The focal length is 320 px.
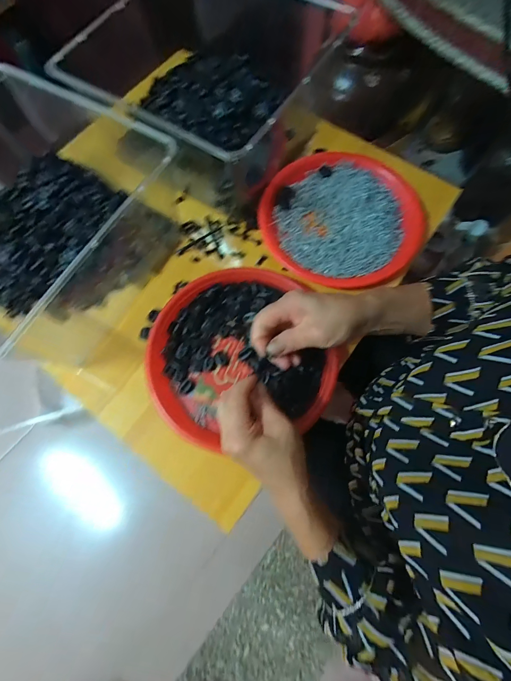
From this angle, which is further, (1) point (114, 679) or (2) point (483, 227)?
(2) point (483, 227)

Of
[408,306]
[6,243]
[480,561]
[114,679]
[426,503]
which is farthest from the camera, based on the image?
[114,679]

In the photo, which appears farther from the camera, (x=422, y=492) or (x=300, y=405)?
(x=300, y=405)

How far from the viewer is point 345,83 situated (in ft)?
3.184

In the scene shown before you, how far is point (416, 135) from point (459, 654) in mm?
1323

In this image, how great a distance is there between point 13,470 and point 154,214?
1.515 m

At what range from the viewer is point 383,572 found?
11.75 inches

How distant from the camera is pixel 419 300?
0.333 m

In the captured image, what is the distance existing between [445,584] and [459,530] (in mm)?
34

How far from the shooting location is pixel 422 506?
9.15 inches

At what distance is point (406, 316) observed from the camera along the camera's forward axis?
338 mm

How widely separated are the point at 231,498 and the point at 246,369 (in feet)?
0.497

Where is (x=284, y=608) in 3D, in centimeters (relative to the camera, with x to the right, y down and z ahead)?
(7.1, 64.7, 76.4)

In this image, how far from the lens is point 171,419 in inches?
15.28

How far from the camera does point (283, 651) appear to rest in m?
0.747

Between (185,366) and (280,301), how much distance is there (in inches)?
6.65

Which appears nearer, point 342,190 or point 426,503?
point 426,503

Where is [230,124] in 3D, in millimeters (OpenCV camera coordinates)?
(-37, -318, 466)

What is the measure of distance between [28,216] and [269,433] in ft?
1.569

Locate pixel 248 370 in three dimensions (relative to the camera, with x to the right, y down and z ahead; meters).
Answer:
(-0.009, 0.039, 0.412)

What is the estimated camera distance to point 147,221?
0.470 m

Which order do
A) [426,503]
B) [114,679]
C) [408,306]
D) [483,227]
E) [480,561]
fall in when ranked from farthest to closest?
[483,227], [114,679], [408,306], [426,503], [480,561]

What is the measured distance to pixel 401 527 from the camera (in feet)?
0.795
